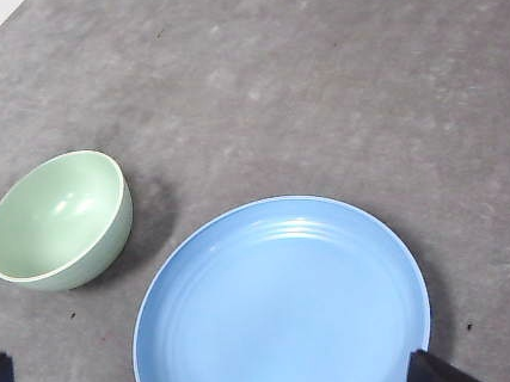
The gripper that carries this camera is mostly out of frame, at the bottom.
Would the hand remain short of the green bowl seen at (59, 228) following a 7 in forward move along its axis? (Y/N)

Y

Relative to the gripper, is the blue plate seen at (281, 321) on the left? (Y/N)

N

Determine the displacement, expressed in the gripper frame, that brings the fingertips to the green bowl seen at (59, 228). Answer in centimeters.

Left: 14.8 cm, down: 10.8 cm, forward: 39.0 cm

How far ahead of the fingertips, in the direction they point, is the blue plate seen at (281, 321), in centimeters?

22.2 cm

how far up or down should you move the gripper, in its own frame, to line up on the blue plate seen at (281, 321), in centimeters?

Down: 11.6 cm

